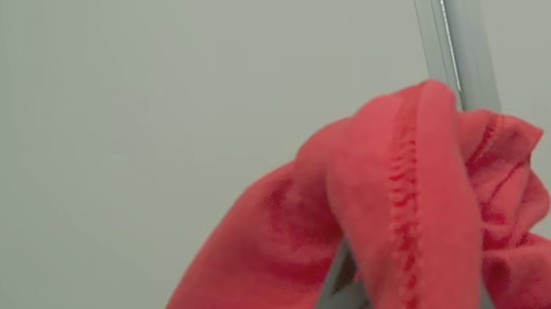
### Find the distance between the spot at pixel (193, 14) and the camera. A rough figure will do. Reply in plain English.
It's 0.51 m away.

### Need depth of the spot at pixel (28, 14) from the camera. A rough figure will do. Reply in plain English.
The spot at pixel (28, 14) sits about 0.51 m away.

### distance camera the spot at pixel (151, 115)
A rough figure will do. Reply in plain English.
The depth is 0.50 m.

